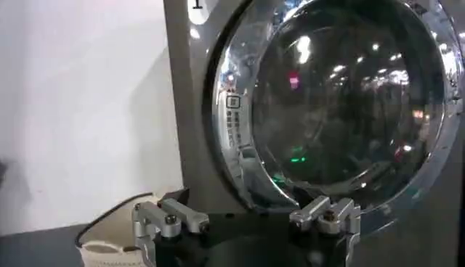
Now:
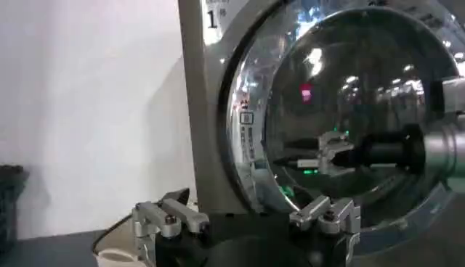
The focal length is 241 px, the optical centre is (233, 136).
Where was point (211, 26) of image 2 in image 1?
[196, 6]
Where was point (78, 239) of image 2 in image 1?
[61, 233]
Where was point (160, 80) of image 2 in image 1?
[145, 69]
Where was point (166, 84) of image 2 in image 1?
[150, 73]
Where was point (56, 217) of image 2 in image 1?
[37, 211]
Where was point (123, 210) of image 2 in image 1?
[108, 202]
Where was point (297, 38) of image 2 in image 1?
[284, 20]
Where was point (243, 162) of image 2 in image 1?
[230, 147]
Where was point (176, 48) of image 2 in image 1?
[160, 35]
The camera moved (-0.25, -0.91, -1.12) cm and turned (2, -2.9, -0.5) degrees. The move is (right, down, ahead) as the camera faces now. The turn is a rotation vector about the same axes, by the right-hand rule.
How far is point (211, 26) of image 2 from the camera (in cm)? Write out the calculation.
Match in image 1: (196, 6)
Lens distortion: small
Corrected for the turn = (196, 6) rotated by (-2, 2.9, 0.5) degrees = (210, 17)
Parallax in y = 17 − 26 = -9 px, too small to triangulate
Depth ≈ 46.2 cm
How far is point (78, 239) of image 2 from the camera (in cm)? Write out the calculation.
Match in image 1: (61, 233)
Lens distortion: small
Corrected for the turn = (61, 233) rotated by (-2, 2.9, 0.5) degrees = (76, 238)
Parallax in x = 76 − 78 = -2 px, too small to triangulate
Depth ≈ 128.7 cm
